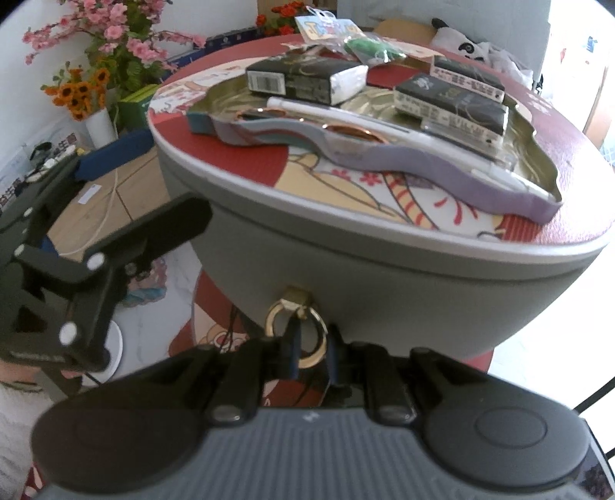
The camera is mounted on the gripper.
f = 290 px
Depth to the white vase at (100,127), please. In mm, please.
Answer: 725 millimetres
which is deeper the barcode at (266,82) or the green packet at (368,48)
Answer: The green packet
Kindly provide the distance between the white vase at (100,127) and the white pen at (346,114). In mm, please.
Answer: 1055 millimetres
please estimate depth for the shallow wavy-edged tin tray at (441,169)
In mm, please.
Answer: 101 millimetres
Give me the depth of the printed card packet at (327,27). In mm, please.
Answer: 200 millimetres
is the round table at (268,207) nearer to camera compared to point (142,135)
True or false?
Answer: True
How far would I have to move to get from the printed card packet at (327,27) to point (484,311) in a straight line (mm)?
Answer: 267 millimetres
Checking: how far is the white pen at (346,114) from my camera right now (mm)?
Answer: 118 millimetres
